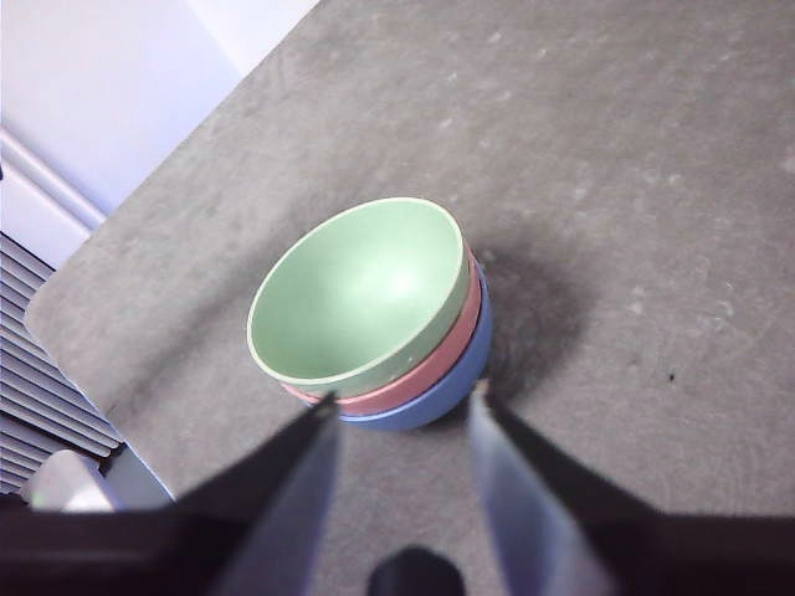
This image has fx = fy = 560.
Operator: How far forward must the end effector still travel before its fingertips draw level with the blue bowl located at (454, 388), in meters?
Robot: 0.171 meters
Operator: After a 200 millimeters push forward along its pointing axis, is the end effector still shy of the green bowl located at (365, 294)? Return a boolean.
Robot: true
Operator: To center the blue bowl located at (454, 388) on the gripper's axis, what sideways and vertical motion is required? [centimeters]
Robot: 2.8 centimeters to the right / 9.7 centimeters down
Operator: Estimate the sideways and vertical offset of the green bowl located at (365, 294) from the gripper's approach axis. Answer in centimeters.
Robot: 3.1 centimeters to the left / 8.0 centimeters down
